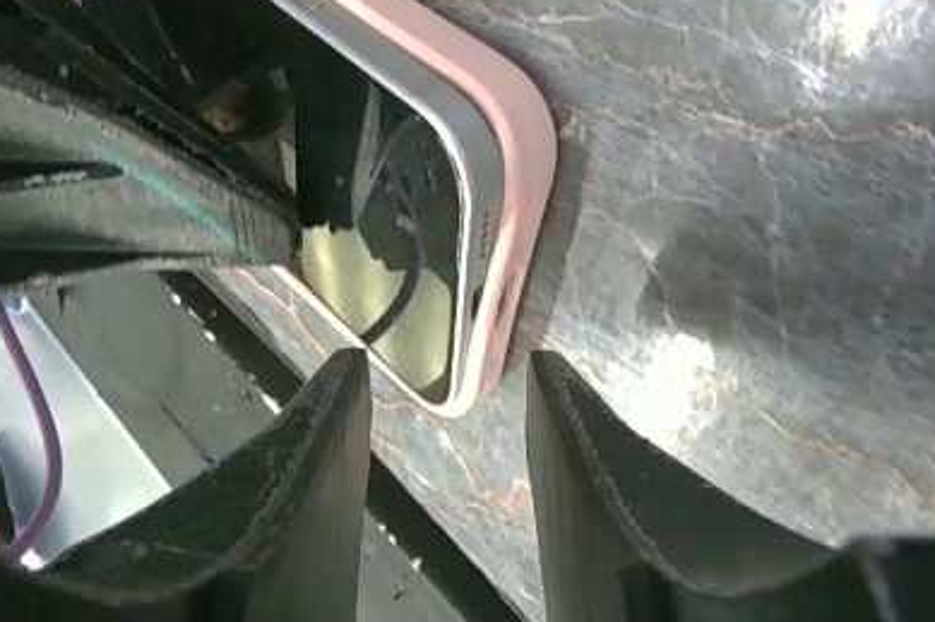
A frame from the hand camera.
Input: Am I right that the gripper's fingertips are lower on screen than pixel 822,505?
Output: No.
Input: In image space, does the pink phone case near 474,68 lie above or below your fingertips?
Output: In the 2D image, the pink phone case near 474,68 is above the fingertips.
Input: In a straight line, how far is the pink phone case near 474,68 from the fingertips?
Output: 1.9 in, roughly.
